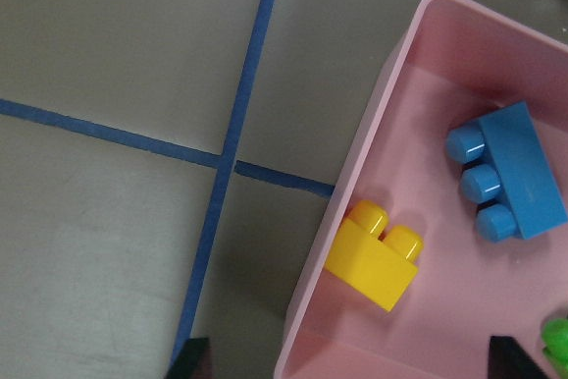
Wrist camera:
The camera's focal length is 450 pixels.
For the fingers to point straight at the block at pixel (508, 179), how much horizontal and vertical travel is needed? Reply in plain English.
=> To aim the arm at the block at pixel (508, 179), jog it 130 millimeters to the right and 38 millimeters up.
Please estimate how far the block at pixel (508, 179) lies ahead of the gripper tips along its pointing axis. Reply in plain English.
=> Depth-wise, along the approach, the block at pixel (508, 179) lies in front of the fingers by 181 millimeters.
